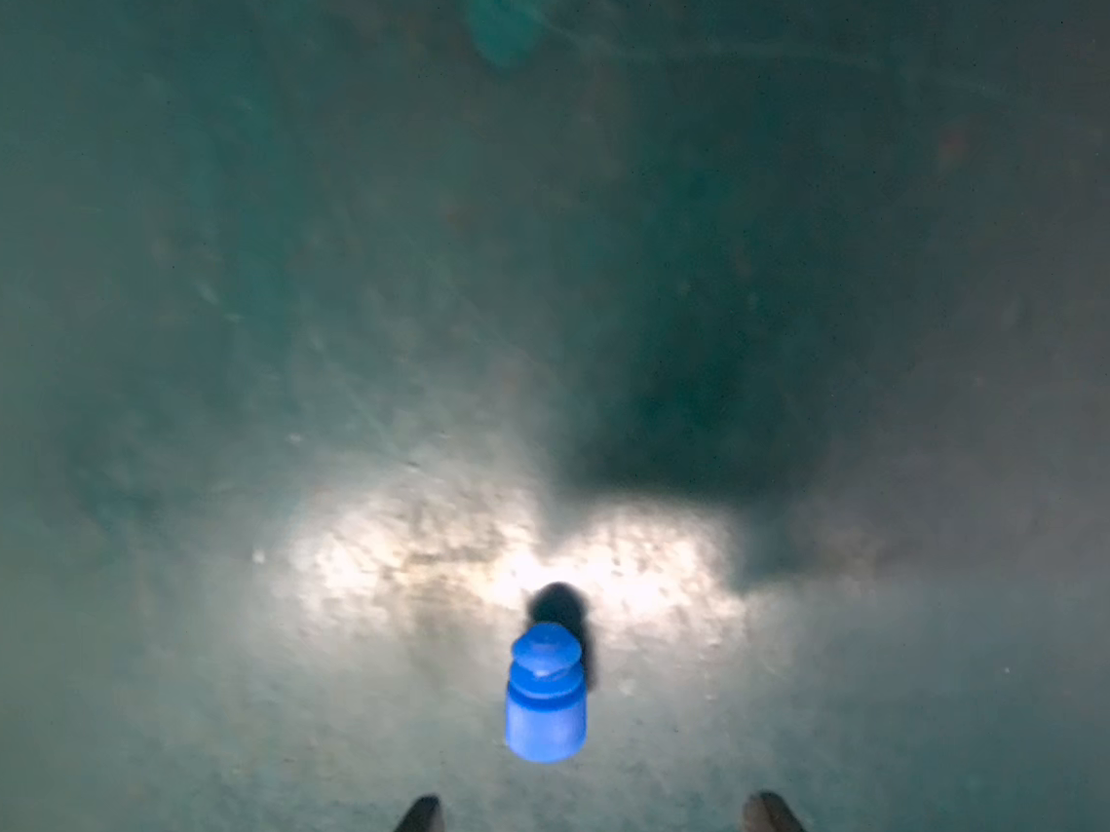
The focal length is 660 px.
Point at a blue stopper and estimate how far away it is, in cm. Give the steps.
Location: (548, 720)
Endpoints: (507, 692), (586, 692)
Span in the image = 586 - 507 = 79 px
True span: about 1.5 cm
Distance = focal length * true span / span in the image = 660 * 1.5 / 79 = 12.5 cm
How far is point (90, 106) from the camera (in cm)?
10.4
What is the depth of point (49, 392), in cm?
12.4
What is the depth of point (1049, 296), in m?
0.096
